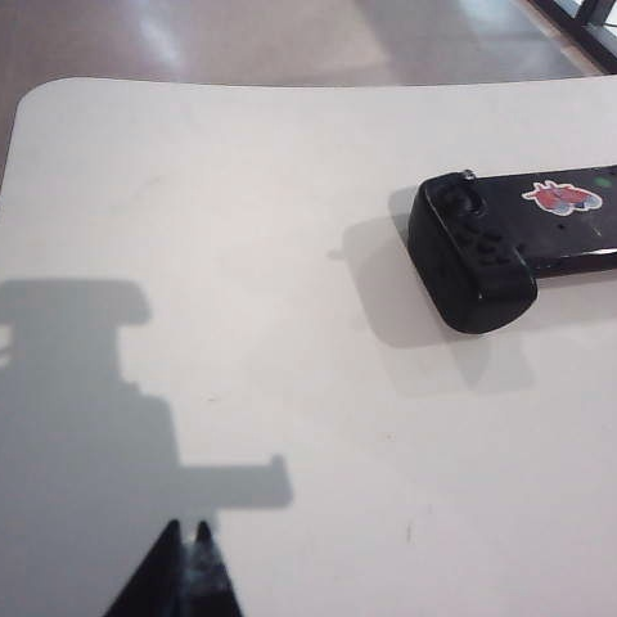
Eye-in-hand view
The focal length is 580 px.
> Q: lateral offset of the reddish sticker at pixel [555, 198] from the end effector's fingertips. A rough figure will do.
21 centimetres right
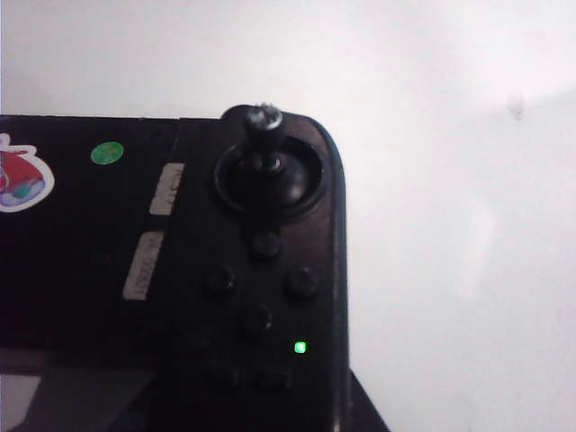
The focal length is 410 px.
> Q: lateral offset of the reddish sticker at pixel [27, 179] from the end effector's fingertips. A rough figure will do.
7 centimetres left
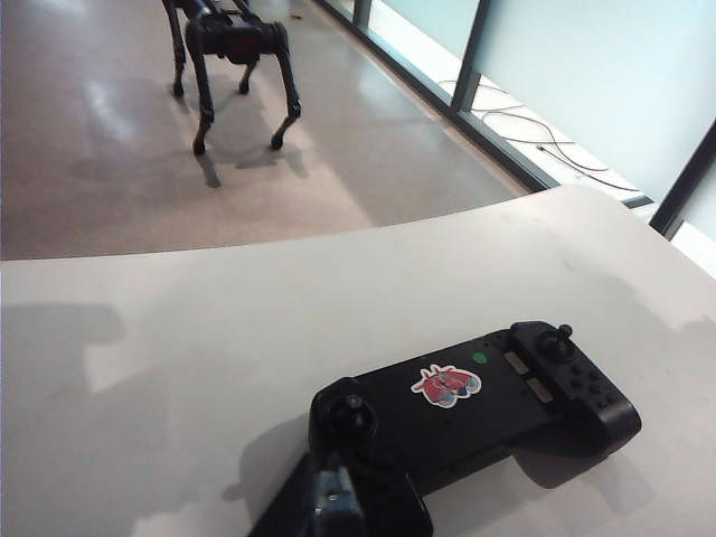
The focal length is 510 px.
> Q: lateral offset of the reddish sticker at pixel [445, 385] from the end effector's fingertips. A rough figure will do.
6 centimetres right
